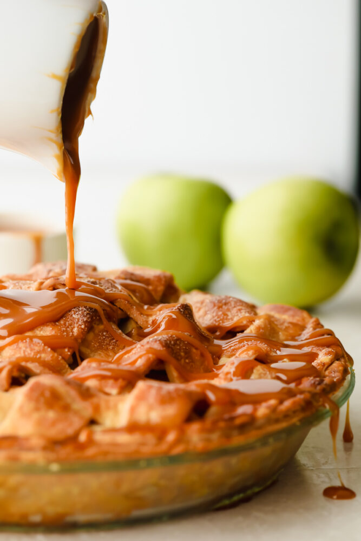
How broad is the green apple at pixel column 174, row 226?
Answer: Probably around 7.6 centimetres.
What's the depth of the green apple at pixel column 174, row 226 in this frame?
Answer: I'd estimate 63.8 centimetres.
